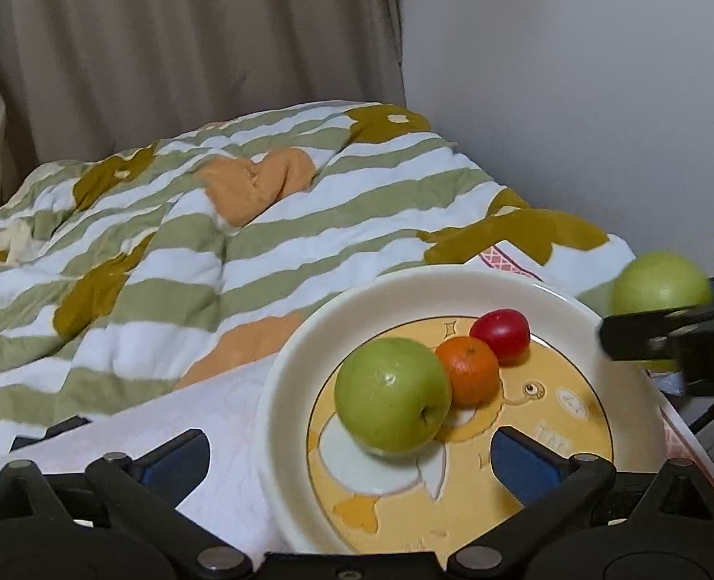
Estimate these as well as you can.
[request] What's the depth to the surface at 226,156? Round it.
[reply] 82 cm
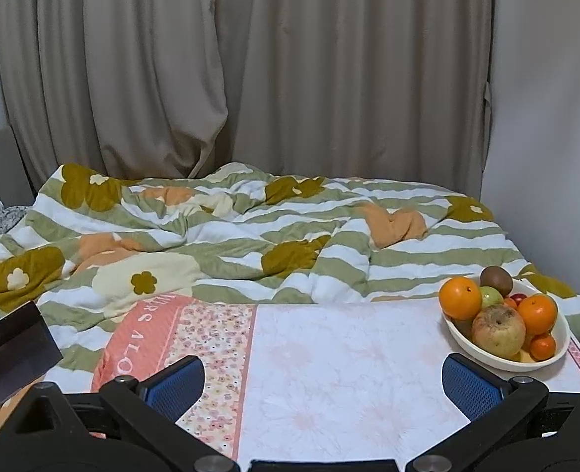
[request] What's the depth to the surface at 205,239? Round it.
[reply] 106 cm
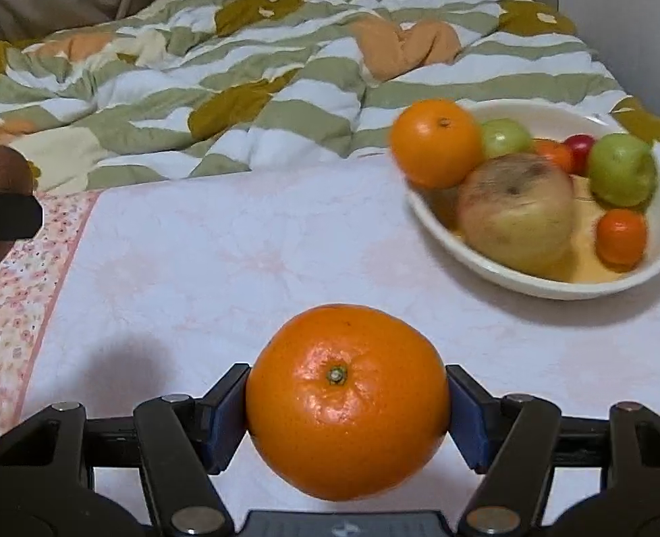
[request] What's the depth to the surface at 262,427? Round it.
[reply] 11 cm
